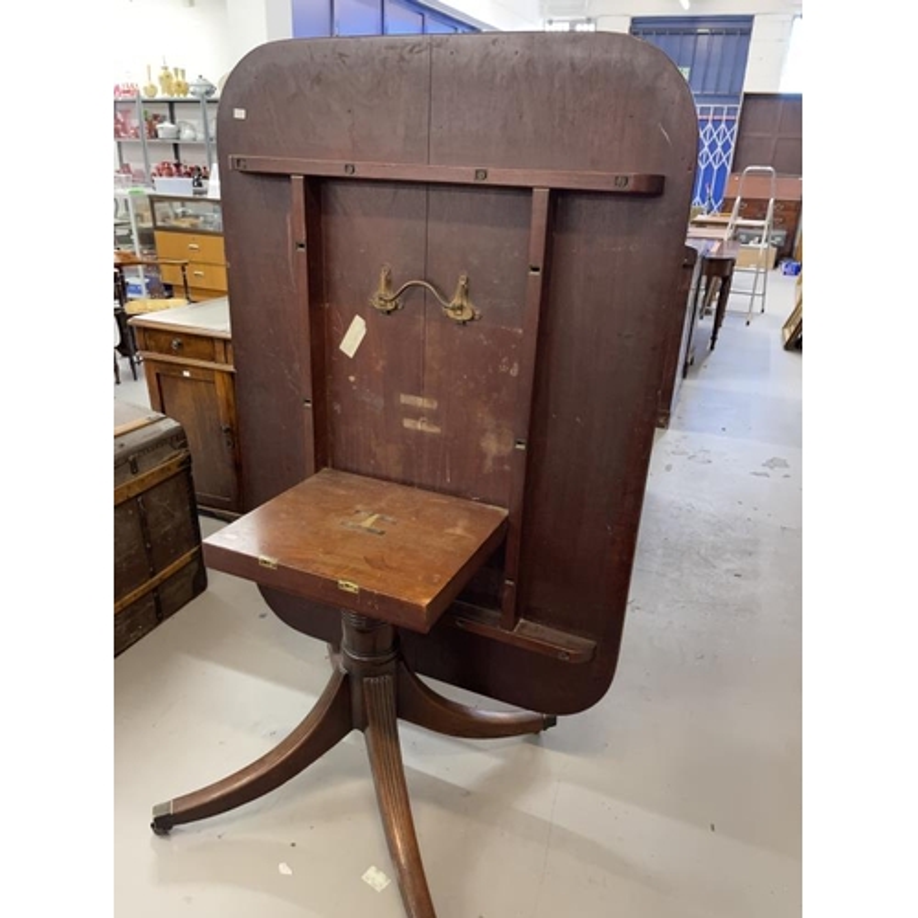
[request] Depth to the wooden support bar at pixel (527, 393), please.
A. 1.66 m B. 2.73 m C. 7.37 m D. 4.49 m
[reply] A. 1.66 m
[request] Which is further into the scene, the square wooden platform at pixel (362, 546) or the wooden cabinet at pixel (197, 391)?
A. the wooden cabinet B. the square wooden platform
[reply] A. the wooden cabinet
[request] Could you figure out which of the brass latch at pixel (448, 307) and the wooden blanket chest at pixel (153, 524) is farther away?
A. the wooden blanket chest B. the brass latch
[reply] A. the wooden blanket chest
[request] Which of the two, the spot at pixel (485, 114) or the spot at pixel (553, 604), is further from the camera?
A. the spot at pixel (485, 114) B. the spot at pixel (553, 604)
[reply] B. the spot at pixel (553, 604)
